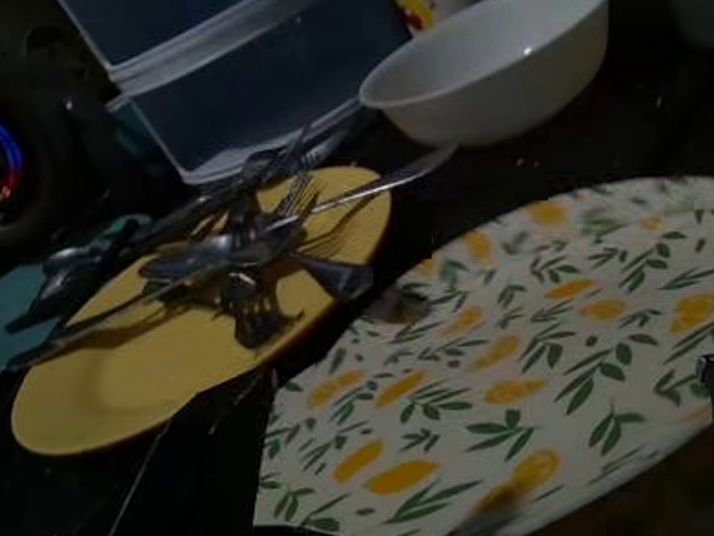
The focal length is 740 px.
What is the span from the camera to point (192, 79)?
56.6cm

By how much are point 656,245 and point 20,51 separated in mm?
691

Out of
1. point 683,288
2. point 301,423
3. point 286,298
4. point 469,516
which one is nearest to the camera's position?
point 469,516

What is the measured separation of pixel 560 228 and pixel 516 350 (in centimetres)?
5.8

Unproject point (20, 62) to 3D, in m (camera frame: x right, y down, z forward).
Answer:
(-0.265, -0.163, 0.605)

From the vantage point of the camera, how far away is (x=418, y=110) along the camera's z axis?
374 millimetres

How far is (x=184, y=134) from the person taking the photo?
60.3 cm

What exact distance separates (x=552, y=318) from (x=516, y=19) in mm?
281

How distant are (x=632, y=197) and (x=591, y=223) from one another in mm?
17

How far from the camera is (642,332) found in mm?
202

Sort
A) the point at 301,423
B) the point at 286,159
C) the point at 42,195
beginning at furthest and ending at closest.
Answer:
the point at 42,195 > the point at 286,159 > the point at 301,423

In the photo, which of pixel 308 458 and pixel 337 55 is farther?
pixel 337 55

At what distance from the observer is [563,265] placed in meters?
0.252

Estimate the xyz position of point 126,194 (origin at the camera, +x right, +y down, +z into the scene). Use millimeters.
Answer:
(-188, -61, 619)

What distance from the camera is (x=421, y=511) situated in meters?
0.178

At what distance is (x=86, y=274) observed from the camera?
0.503 metres

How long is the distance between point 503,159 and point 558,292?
0.143 m

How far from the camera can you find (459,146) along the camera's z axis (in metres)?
0.395

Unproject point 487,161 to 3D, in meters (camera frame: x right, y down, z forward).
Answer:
(0.069, -0.057, 0.381)

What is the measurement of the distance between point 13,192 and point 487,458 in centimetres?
51.7

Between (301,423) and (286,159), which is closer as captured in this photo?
(301,423)

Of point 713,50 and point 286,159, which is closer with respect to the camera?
point 713,50

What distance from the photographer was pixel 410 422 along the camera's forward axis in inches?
8.70
